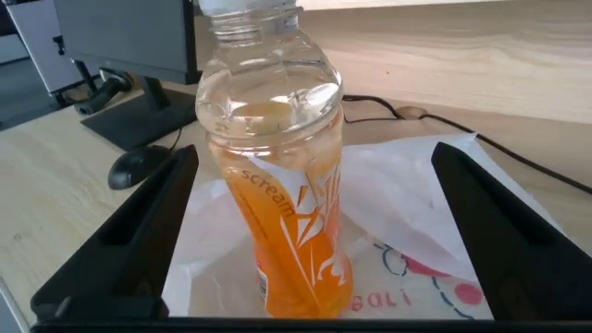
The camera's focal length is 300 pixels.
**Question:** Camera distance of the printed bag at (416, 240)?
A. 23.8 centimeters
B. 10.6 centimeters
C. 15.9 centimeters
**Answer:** A. 23.8 centimeters

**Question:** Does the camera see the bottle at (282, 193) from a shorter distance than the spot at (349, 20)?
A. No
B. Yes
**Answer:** B. Yes

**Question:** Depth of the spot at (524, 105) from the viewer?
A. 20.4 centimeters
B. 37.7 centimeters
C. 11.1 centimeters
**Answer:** B. 37.7 centimeters

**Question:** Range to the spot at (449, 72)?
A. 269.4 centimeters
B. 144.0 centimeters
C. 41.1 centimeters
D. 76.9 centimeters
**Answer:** C. 41.1 centimeters

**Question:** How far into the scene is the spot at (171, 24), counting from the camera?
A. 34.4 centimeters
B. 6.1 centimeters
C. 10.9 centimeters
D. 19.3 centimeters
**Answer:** A. 34.4 centimeters

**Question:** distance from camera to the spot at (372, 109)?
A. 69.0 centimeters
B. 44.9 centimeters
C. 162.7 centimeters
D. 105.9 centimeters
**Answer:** B. 44.9 centimeters

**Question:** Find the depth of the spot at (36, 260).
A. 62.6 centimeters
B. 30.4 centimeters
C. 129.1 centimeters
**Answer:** B. 30.4 centimeters

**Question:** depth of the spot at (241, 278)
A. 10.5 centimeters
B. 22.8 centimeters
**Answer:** B. 22.8 centimeters

